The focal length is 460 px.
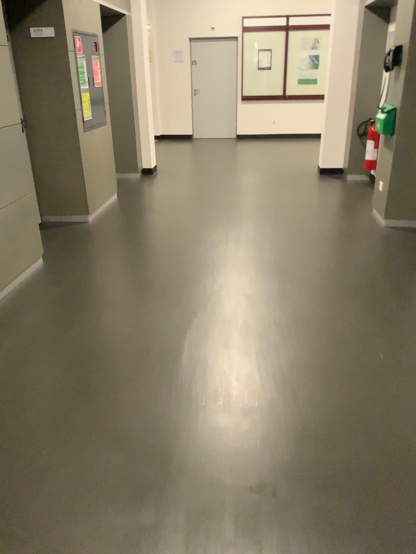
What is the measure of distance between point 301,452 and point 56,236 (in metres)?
3.30

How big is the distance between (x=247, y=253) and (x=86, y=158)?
1.99m

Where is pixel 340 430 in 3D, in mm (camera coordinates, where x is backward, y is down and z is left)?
(-1968, 685, -570)

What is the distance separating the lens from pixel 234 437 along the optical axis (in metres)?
1.93

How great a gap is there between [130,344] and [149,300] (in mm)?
524

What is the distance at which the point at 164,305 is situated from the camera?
119 inches

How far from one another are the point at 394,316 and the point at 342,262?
2.81 feet

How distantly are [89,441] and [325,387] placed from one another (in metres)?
1.13

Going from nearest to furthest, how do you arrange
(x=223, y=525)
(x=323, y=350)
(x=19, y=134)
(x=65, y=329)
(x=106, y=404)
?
(x=223, y=525) → (x=106, y=404) → (x=323, y=350) → (x=65, y=329) → (x=19, y=134)

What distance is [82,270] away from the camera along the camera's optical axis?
11.8 feet

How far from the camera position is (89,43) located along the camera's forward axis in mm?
4543

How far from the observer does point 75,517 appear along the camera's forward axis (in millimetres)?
1598

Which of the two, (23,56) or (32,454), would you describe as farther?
(23,56)

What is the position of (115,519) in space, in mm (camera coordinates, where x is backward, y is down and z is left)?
(-1589, 861, 319)

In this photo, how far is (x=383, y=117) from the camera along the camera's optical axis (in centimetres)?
442

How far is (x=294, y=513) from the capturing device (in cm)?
160

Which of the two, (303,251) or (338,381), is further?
(303,251)

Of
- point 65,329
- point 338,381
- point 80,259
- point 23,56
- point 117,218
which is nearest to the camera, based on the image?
point 338,381

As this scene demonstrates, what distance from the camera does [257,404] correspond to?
2123 mm

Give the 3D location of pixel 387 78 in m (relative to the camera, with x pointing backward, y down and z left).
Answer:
(-4.38, -1.84, -1.72)

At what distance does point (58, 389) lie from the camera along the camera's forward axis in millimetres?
2252

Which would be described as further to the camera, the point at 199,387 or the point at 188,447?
the point at 199,387

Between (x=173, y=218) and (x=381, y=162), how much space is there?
2148 millimetres
